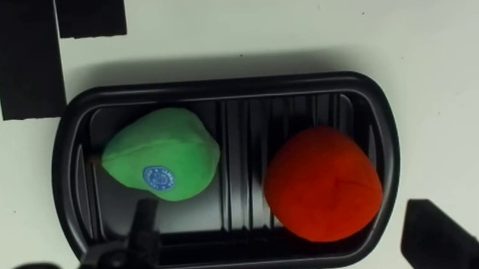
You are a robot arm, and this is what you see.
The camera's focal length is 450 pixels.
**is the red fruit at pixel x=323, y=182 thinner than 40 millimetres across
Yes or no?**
No.

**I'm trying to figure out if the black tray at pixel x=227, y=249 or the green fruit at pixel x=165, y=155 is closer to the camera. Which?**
The green fruit.

